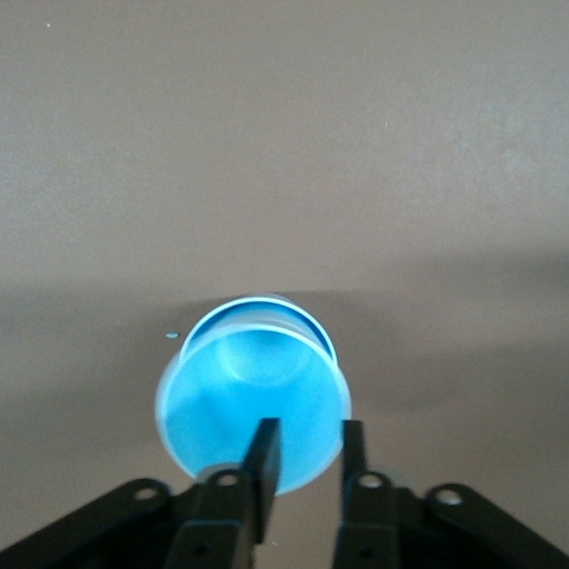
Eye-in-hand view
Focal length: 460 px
You point straight at the light-blue cup at [257, 360] after moving 1.6 inches to the left and 0.3 inches up.
In the pointing direction, the distance still to close between the jaws and the light-blue cup at [257, 360] is 4.9 inches.
